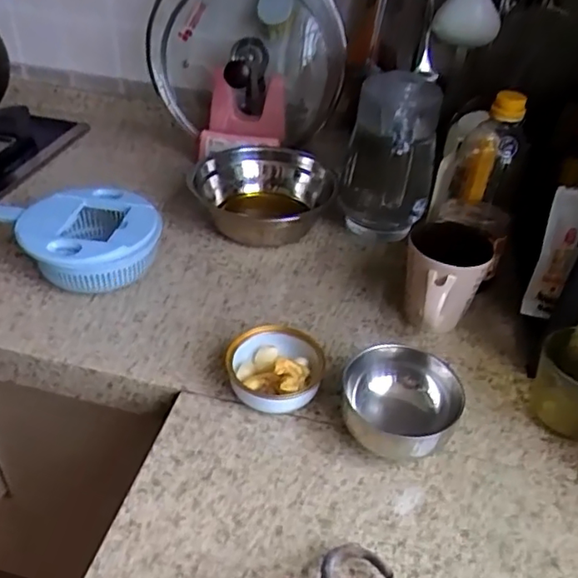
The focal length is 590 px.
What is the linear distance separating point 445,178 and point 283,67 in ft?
1.197

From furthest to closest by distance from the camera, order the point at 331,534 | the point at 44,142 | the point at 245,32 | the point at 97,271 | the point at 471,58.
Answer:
the point at 44,142
the point at 245,32
the point at 471,58
the point at 97,271
the point at 331,534

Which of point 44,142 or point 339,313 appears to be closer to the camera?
point 339,313

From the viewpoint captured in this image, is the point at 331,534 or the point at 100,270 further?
the point at 100,270

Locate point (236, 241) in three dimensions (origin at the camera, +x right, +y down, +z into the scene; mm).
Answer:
(-72, -67, 817)

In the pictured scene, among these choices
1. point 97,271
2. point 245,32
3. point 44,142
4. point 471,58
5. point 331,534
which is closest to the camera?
point 331,534

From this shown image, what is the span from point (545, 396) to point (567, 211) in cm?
20.3

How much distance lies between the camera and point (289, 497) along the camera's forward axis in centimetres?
51.8

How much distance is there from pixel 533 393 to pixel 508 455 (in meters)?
0.087

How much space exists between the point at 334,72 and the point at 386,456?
645 millimetres

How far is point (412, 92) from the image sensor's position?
0.741 m

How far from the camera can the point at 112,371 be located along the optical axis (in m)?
0.624

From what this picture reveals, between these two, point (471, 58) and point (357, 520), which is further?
point (471, 58)

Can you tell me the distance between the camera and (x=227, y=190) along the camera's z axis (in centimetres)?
87.8

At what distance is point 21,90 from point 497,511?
1072 millimetres

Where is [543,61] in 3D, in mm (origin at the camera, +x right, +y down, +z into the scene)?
(353, -316, 815)

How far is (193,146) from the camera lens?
0.984 meters

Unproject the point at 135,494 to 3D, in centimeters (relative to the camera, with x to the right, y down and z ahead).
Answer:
(-13.4, 17.9, 51.4)

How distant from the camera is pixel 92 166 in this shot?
97.4 centimetres

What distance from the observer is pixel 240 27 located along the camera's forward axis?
36.20 inches

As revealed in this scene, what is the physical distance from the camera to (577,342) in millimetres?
600

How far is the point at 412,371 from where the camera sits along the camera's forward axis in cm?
57.2

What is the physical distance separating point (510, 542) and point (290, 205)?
0.557 m
